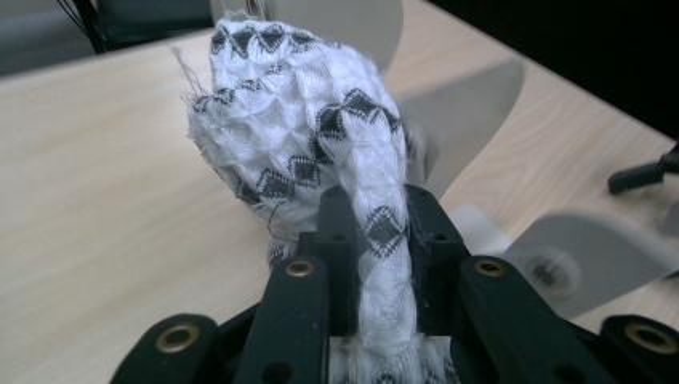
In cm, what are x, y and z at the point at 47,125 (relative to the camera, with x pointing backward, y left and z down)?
(-29.7, 25.2, -5.8)

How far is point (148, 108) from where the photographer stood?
1.066ft

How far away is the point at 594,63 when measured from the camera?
1.781ft

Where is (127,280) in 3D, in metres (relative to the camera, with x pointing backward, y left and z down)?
(-0.223, 0.137, 0.057)

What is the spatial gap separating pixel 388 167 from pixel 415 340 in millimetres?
41

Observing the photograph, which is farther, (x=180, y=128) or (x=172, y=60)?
(x=172, y=60)

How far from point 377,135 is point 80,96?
35.1 cm

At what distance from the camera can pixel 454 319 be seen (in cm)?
7.6

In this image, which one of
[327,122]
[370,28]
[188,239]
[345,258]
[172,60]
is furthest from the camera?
[172,60]

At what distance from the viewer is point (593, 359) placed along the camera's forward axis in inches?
1.94

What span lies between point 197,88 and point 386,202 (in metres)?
0.319

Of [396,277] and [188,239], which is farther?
[188,239]

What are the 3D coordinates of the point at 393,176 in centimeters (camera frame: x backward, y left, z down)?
(-8.9, -1.4, -0.4)

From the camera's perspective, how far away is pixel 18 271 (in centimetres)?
21.8

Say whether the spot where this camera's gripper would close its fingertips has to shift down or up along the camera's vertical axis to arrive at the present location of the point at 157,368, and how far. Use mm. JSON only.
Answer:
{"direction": "down", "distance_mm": 18}

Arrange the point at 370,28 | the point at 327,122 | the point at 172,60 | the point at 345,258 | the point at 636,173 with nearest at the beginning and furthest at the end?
the point at 345,258 → the point at 327,122 → the point at 370,28 → the point at 636,173 → the point at 172,60

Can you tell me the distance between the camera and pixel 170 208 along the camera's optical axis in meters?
0.260

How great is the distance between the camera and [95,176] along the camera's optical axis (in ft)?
0.884

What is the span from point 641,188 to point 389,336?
0.393m

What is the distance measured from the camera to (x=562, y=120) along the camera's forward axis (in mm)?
395

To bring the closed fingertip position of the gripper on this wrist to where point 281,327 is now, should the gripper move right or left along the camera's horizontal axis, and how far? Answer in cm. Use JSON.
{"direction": "left", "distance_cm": 1.9}

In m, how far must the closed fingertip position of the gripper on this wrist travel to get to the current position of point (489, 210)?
0.219

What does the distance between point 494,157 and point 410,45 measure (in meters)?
0.208

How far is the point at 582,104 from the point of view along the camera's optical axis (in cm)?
42.0

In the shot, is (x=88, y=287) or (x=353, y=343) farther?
(x=88, y=287)

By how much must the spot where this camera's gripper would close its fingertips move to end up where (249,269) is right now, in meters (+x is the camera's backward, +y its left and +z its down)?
(-0.125, 0.072, 0.046)

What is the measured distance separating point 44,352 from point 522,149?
41.0 cm
